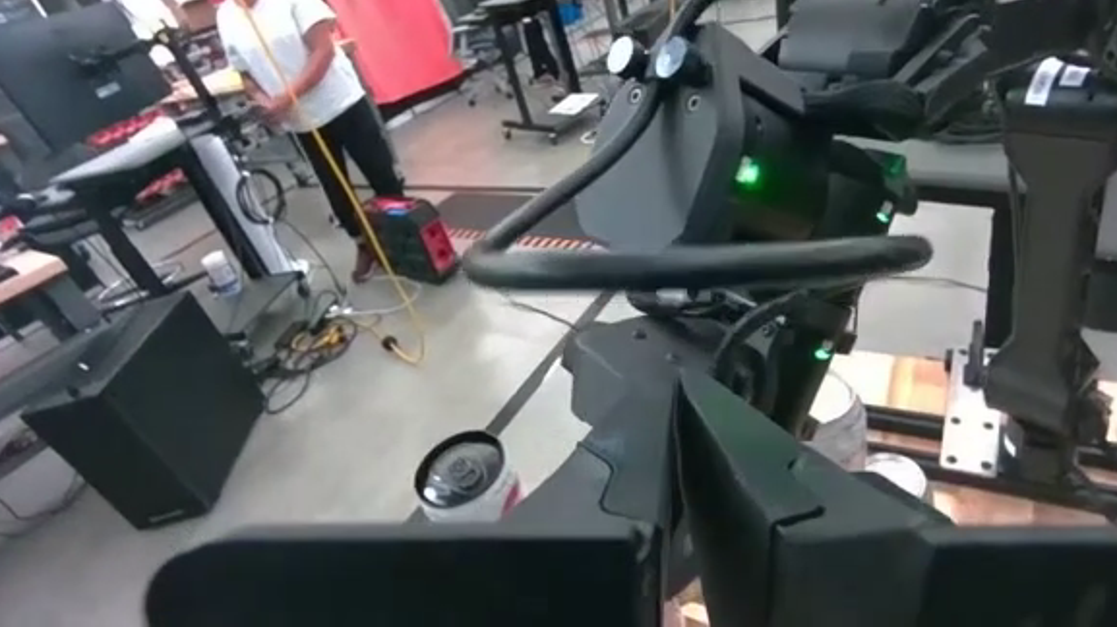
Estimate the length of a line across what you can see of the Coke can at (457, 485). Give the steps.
Real size ≈ 5.1 cm
Endpoints: (421, 504), (506, 462)
Size in pixels = √((506 − 421)² + (504 − 462)²) = 95 px
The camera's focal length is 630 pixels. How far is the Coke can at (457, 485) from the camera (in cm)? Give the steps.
Distance from the camera = focal length × real size ÷ size in pixels = 630 × 5.1 ÷ 95 = 33.8 cm
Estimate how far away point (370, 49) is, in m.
5.146
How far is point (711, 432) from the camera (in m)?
0.079
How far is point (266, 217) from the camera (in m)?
3.096
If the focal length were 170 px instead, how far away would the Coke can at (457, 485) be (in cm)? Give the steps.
Distance from the camera = focal length × real size ÷ size in pixels = 170 × 5.1 ÷ 95 = 9.1 cm
